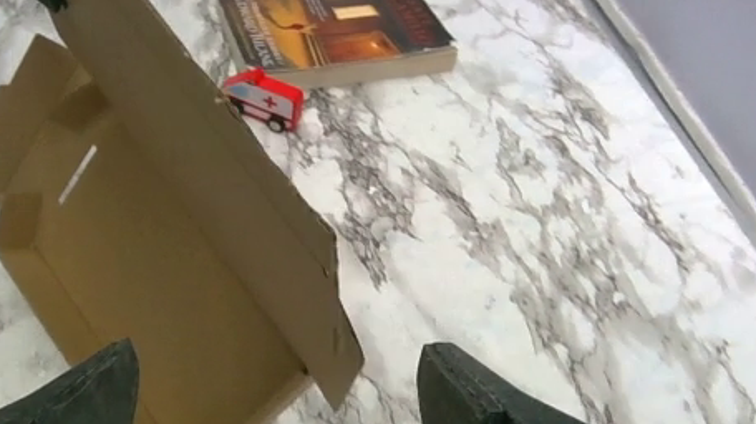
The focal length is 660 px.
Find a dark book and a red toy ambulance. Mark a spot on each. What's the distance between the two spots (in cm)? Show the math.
Dark book: pixel (367, 30), depth ≈ 60.0 cm
Red toy ambulance: pixel (261, 96), depth ≈ 52.6 cm
Offset in the image plane ≈ 12.3 cm
Depth offset = 60.0 - 52.6 = 7.4 cm
Distance = sqrt(offset in the image plane^2 + depth offset^2) = sqrt(12.3^2 + 7.4^2) = 14.4 cm
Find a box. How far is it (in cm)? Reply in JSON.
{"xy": [155, 229], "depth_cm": 37.8}
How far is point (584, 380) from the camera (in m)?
0.453
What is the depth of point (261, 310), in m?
0.335
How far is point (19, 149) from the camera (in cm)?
40.1
